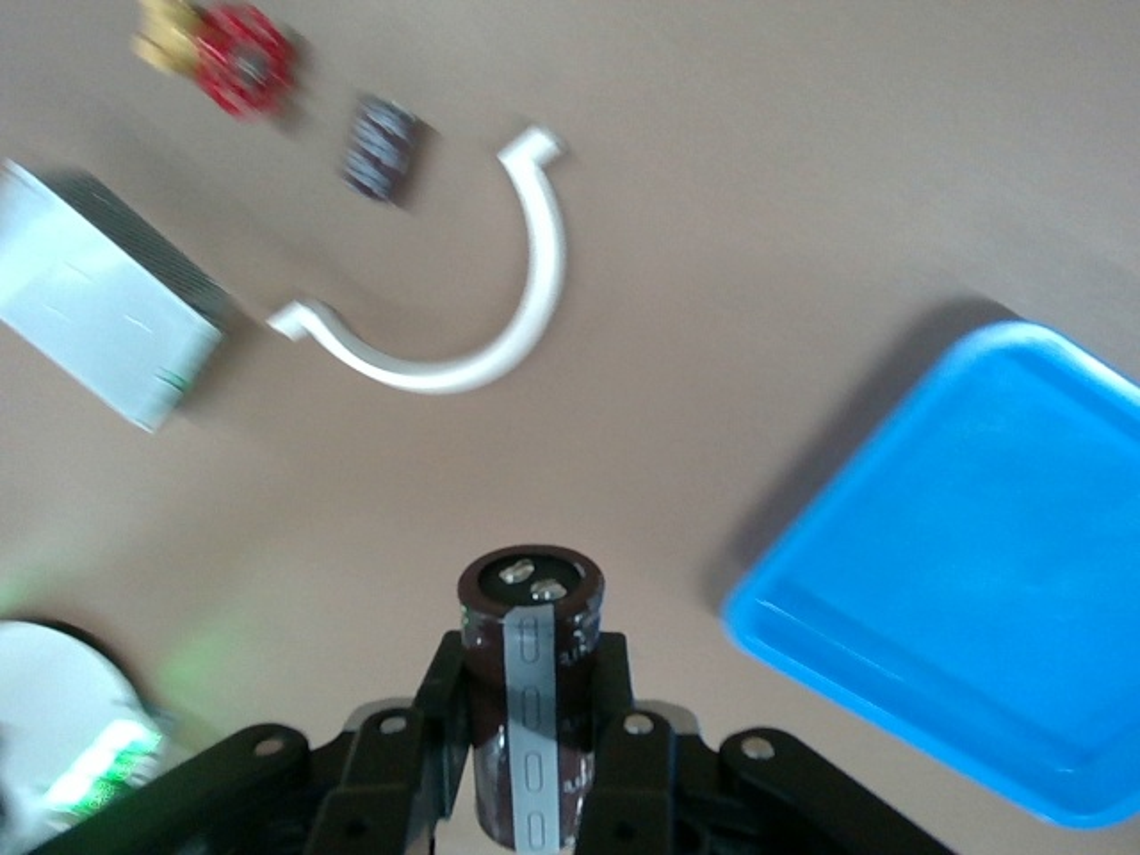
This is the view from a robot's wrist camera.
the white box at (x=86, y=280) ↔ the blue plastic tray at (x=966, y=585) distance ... 57 cm
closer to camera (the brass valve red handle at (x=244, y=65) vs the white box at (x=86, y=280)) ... The brass valve red handle
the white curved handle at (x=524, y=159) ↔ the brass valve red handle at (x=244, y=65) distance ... 15 cm
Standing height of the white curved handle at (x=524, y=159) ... 3 cm
